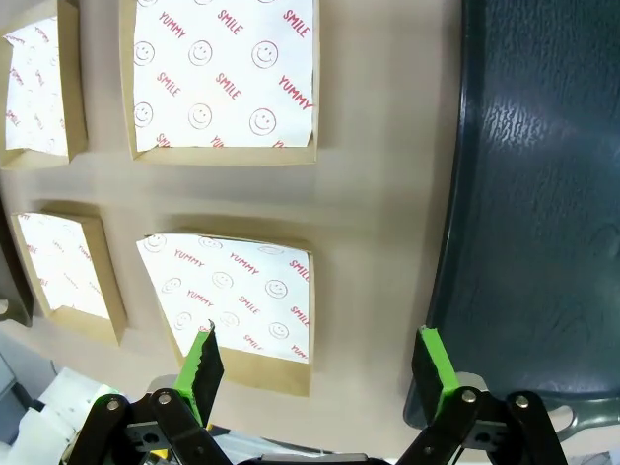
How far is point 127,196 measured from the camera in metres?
0.272

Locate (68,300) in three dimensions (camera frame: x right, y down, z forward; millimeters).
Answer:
(-283, 79, 347)

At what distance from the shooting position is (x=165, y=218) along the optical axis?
271 mm

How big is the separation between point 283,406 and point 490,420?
0.972 ft

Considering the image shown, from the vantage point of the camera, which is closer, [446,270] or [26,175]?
[446,270]

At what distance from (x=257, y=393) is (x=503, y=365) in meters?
0.237

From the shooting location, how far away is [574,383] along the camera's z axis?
0.248 m

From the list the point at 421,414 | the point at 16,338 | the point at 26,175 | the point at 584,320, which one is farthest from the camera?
the point at 16,338

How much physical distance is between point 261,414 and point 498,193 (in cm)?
31.8

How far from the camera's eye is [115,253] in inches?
11.97

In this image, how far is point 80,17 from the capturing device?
213 mm

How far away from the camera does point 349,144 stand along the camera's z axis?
217mm

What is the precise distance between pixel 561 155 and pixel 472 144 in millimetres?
62

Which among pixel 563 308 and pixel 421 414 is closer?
pixel 563 308

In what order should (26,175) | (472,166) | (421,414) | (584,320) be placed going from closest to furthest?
(472,166) < (584,320) < (421,414) < (26,175)

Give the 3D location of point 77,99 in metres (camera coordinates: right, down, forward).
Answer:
(-0.192, -0.111, 0.237)

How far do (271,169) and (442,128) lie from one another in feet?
0.371

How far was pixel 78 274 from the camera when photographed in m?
0.319

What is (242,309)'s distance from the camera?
292 mm

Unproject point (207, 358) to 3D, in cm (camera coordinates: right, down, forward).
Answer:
(-3.7, 4.5, 12.0)

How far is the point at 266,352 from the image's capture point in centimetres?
30.8

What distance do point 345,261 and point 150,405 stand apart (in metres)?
0.182

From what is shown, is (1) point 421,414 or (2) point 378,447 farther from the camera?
(2) point 378,447
